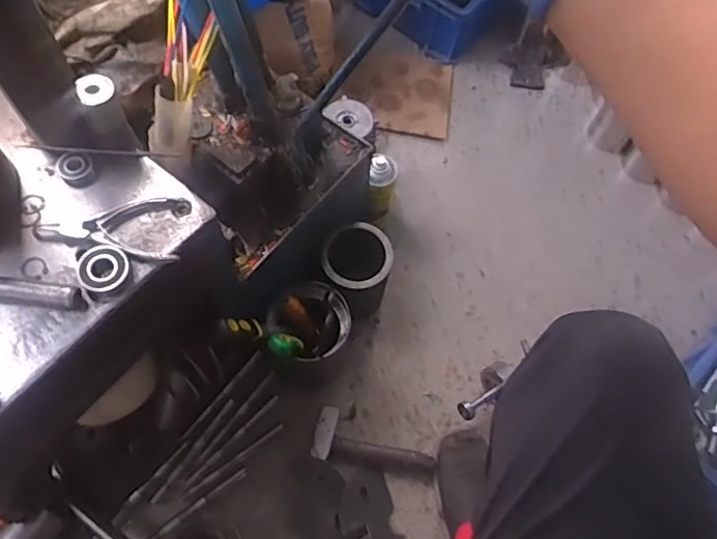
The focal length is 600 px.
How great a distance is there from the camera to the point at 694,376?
3.065 feet

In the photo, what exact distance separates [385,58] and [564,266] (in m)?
0.58

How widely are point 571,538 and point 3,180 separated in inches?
24.22

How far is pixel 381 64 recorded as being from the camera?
50.80 inches

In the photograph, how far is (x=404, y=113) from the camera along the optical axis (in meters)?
1.23

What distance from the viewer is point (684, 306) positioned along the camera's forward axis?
1.04 m

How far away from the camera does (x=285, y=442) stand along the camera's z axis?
919 millimetres

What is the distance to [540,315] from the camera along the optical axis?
1.06 meters

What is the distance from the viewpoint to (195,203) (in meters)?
0.61

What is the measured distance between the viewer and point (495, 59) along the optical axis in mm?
1295

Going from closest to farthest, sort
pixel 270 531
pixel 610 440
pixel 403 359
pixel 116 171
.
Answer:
pixel 610 440 < pixel 116 171 < pixel 270 531 < pixel 403 359

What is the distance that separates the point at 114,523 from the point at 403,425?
17.73 inches

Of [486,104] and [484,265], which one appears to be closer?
[484,265]

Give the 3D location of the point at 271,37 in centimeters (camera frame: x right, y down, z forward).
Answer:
(-15.9, -42.5, 109.6)

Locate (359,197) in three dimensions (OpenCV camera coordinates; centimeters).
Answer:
(0.1, -11.4, 94.7)

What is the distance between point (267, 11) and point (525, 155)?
1.892 ft

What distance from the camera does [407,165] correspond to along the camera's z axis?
1.17m

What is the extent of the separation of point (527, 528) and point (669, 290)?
0.70 meters

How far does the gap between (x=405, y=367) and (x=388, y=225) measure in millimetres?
265

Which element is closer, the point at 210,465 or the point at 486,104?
the point at 210,465

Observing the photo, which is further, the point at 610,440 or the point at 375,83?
the point at 375,83

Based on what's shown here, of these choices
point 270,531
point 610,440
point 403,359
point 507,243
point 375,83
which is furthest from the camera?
point 375,83

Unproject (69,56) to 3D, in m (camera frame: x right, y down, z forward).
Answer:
(-0.363, -0.268, 0.750)
